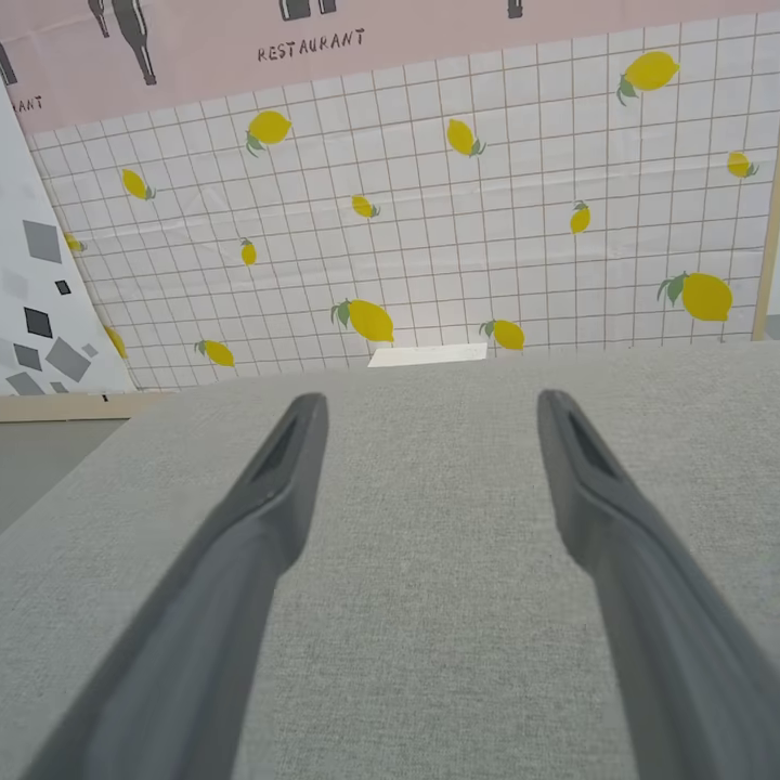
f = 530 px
Query: From this photo, how wide is the lemon-patterned tiled sheet at (506, 198)?
Result: approximately 46.4 cm
